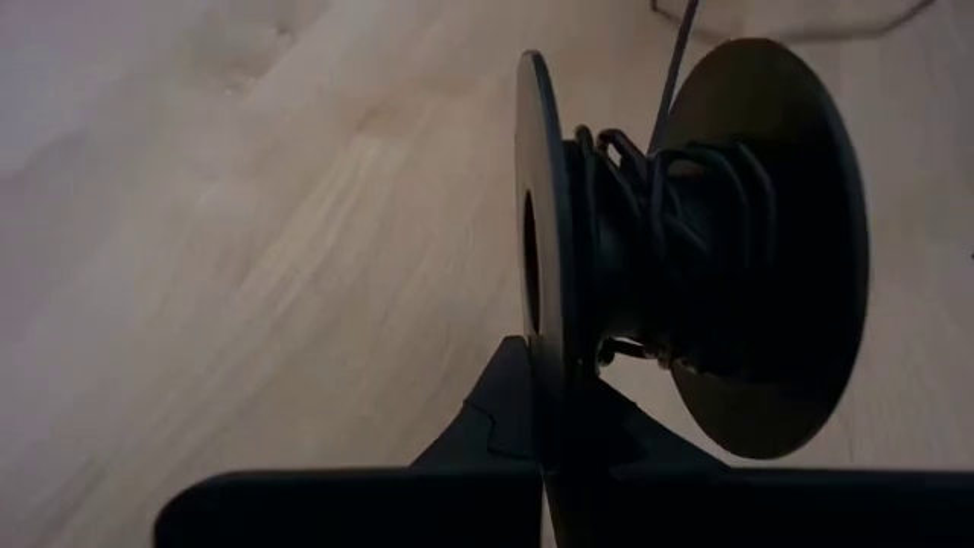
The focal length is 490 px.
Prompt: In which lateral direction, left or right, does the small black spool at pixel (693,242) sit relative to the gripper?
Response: right

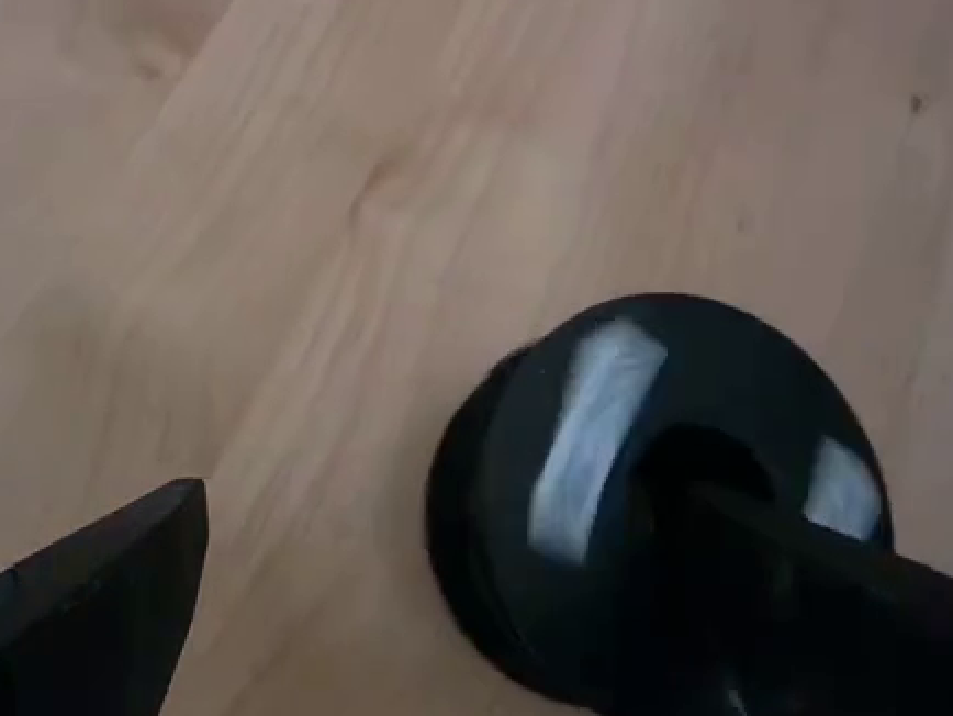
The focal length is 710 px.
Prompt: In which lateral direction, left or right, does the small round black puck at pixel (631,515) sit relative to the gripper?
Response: right

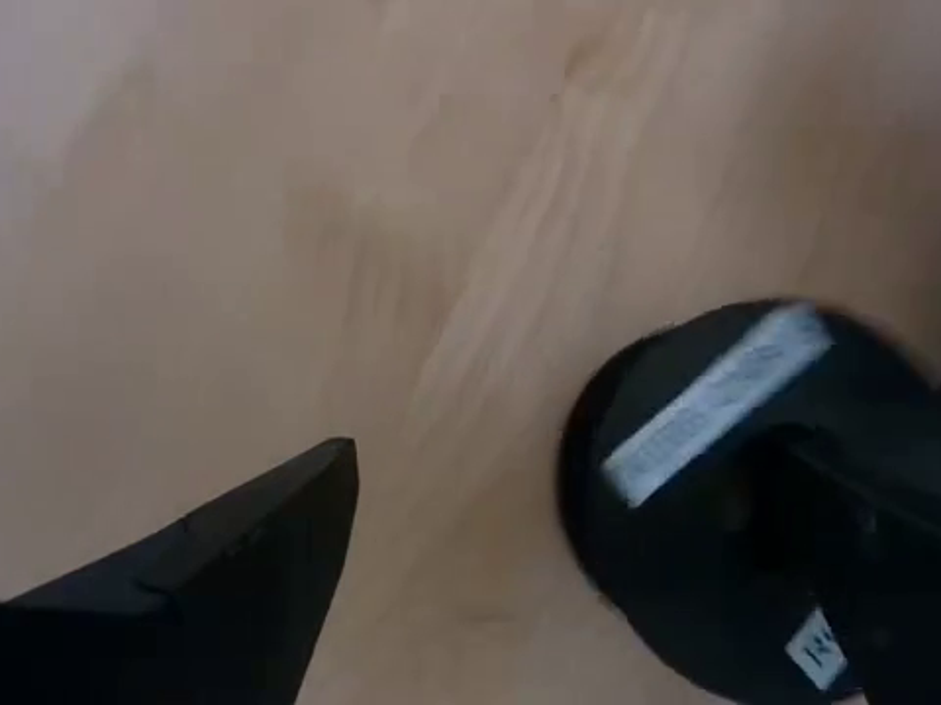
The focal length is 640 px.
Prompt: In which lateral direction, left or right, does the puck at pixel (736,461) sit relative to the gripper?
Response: right

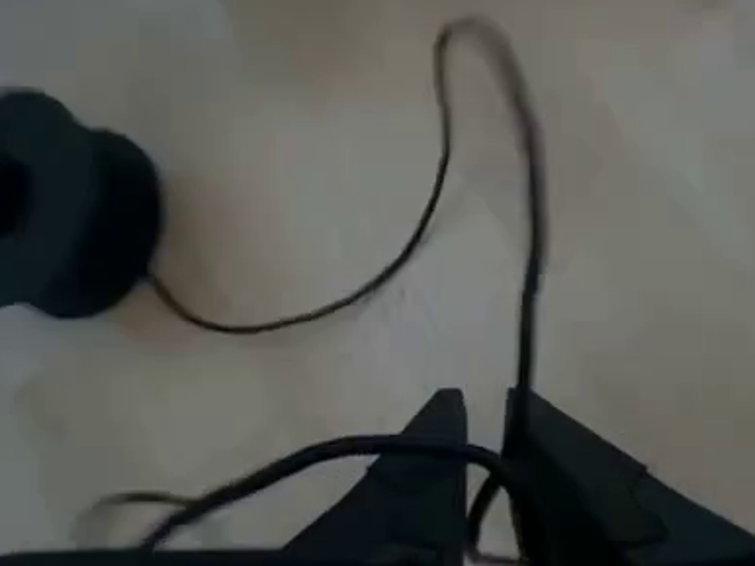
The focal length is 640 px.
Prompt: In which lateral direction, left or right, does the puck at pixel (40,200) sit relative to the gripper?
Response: left

